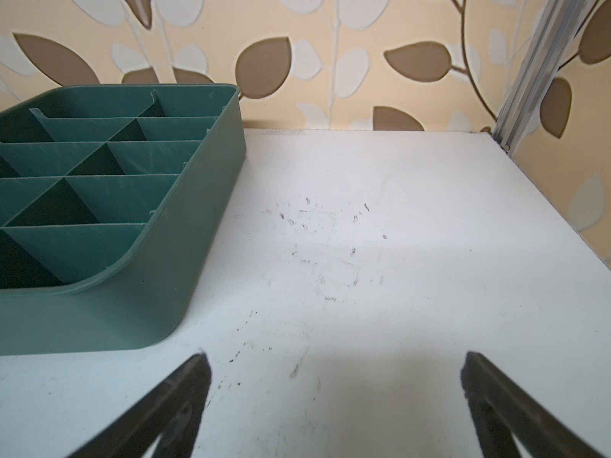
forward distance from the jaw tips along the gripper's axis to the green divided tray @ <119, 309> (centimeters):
5.3
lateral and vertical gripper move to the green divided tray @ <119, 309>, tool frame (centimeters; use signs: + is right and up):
(-12.6, -2.4)
